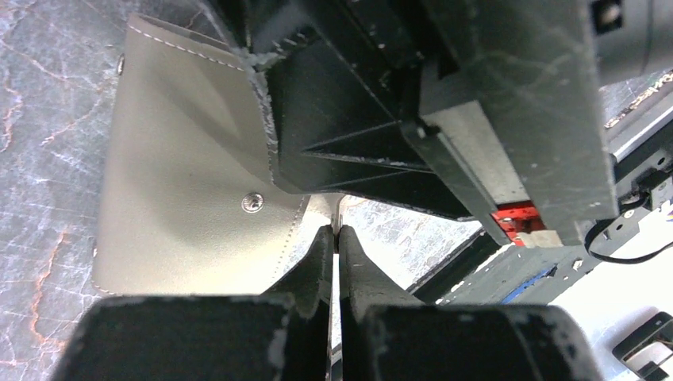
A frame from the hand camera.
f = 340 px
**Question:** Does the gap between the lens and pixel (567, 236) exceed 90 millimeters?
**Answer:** no

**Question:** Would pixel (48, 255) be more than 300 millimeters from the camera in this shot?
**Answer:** no

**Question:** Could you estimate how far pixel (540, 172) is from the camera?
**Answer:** about 46 millimeters

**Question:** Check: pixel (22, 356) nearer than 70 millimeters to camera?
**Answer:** no

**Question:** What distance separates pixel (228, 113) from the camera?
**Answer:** about 116 millimeters

